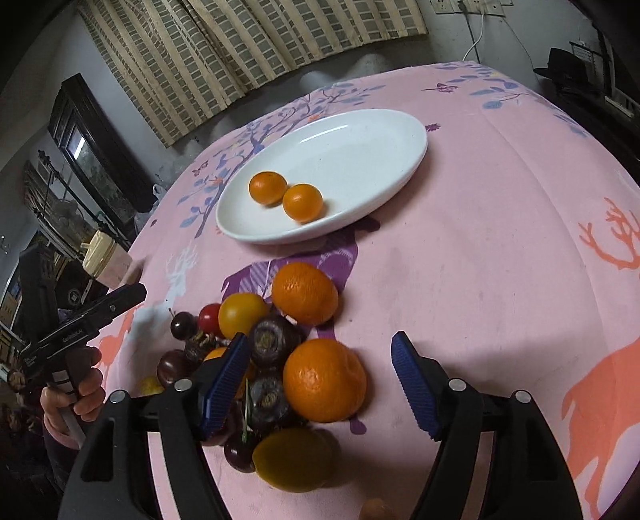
Hey, which is nearer the camera, the spot at (255, 158) or the spot at (449, 393)?
the spot at (449, 393)
When you look at this photo, can you tell me which of the two, the spot at (290, 235) or the spot at (166, 344), is positioned farther away from the camera that took it?
the spot at (166, 344)
Estimate the distance from the camera to the spot at (169, 389).
about 6.6 cm
From the spot at (255, 158), how far is the spot at (449, 393)?
about 37.1 cm
Which one is farther, camera-wise: the spot at (336, 353) or the spot at (406, 308)?
the spot at (406, 308)
Quick check: how far is the spot at (290, 235) from the spot at (406, 308)?
about 9.8 cm
Tell me how far it is between the spot at (169, 389) and the spot at (166, 344).
about 20.7 cm
